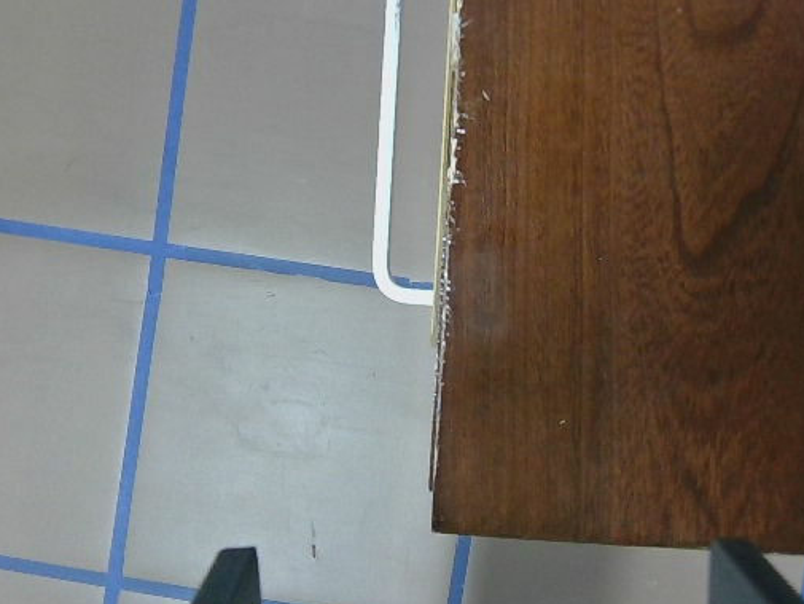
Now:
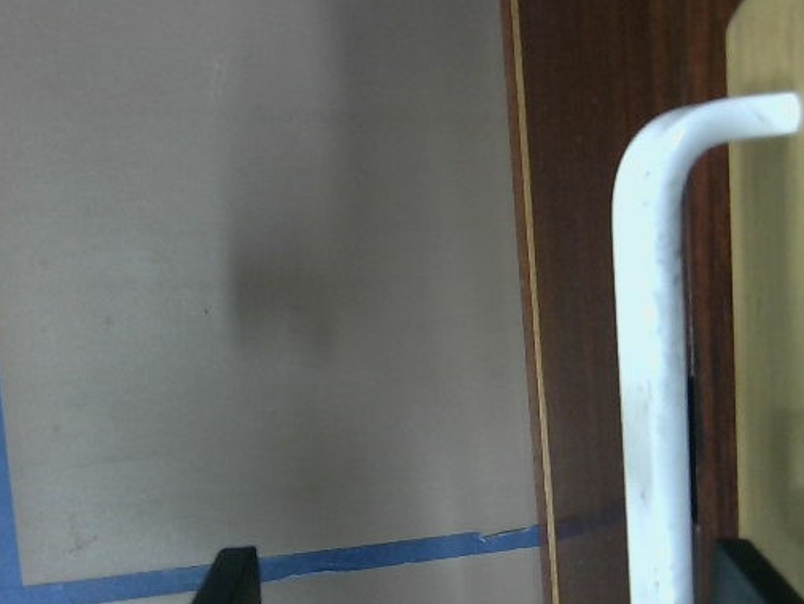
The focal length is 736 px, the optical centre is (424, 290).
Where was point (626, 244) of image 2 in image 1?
[387, 6]
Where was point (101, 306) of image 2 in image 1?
[232, 107]
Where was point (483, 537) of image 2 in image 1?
[411, 281]
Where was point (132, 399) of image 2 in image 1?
[238, 157]
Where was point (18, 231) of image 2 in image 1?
[203, 64]
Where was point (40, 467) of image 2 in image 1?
[188, 183]
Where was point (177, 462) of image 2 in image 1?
[252, 195]
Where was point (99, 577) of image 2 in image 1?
[203, 248]
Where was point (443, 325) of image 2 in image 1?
[406, 150]
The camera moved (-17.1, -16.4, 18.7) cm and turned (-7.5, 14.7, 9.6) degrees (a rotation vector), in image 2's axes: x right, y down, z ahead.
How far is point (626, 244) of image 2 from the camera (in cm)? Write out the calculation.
Match in image 1: (387, 6)
Lens distortion: small
Without the rotation = (387, 6) rotated by (7.5, -14.7, -9.6) degrees = (120, -104)
Parallax in x = 120 - 626 = -506 px
Pixels from centre = 120 - 424 = -304 px
Depth = (focal length * move right - pixels from centre * move ahead) / parallax = (736 * (-17.1) - (-304) * 18.7) / (-506) = (-12585.6 - (-5684.8)) / (-506) = -6900.8 / (-506) = 13.6 cm
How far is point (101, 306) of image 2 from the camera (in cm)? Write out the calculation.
Match in image 1: (232, 107)
Lens distortion: small
Without the rotation = (232, 107) rotated by (7.5, -14.7, -9.6) degrees = (-46, 30)
Parallax in y = 30 - 306 = -276 px
Pixels from centre = 30 - 290 = -260 px
Depth = (focal length * move down - pixels from centre * move ahead) / parallax = (736 * (-16.4) - (-260) * 18.7) / (-276) = (-12070.4 - (-4862)) / (-276) = -7208.4 / (-276) = 26.1 cm
